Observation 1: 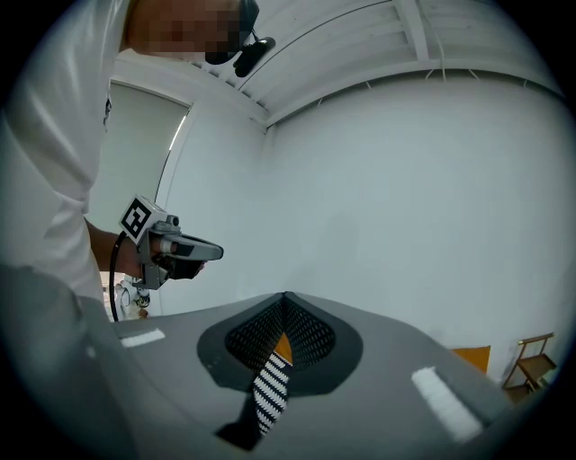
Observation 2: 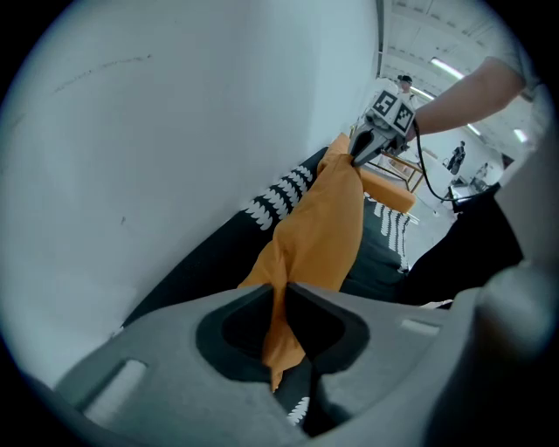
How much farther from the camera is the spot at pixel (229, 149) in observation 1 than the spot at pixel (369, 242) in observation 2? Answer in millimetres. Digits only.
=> 830
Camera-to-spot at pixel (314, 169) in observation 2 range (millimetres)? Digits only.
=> 509
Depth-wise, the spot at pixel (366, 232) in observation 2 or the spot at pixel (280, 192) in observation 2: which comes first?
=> spot at pixel (280, 192) in observation 2
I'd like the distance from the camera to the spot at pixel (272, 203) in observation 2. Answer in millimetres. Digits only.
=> 344
